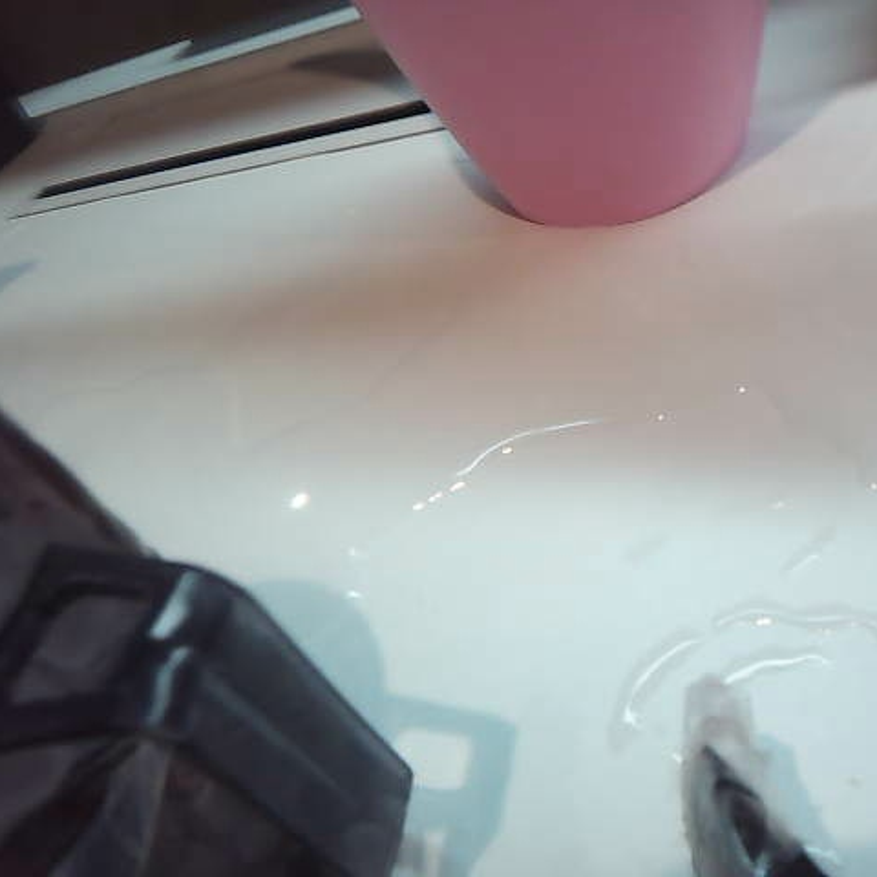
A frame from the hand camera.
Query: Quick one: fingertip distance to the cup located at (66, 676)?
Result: The cup located at (66, 676) is 4.0 cm away.
